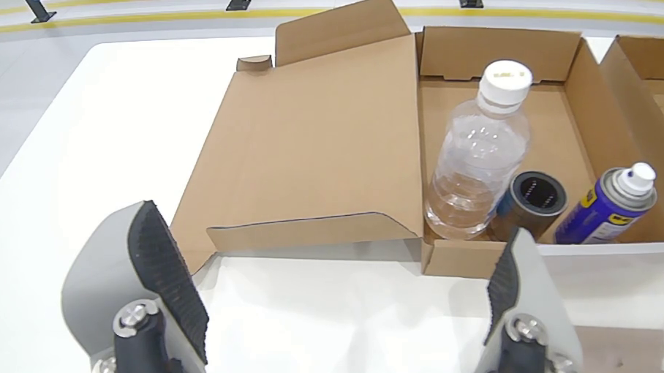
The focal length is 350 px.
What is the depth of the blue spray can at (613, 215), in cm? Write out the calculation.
Physical span ≈ 4.5 cm
Opposite edges: (589, 191), (627, 229)
Apparent span = √((627 - 589)² + (229 - 191)²) = 54 px
Depth = focal length × physical span / apparent span = 350 × 4.5 / 54 = 29.2 cm
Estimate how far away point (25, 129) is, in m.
1.682
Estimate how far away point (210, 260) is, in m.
0.367
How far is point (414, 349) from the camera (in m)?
0.312
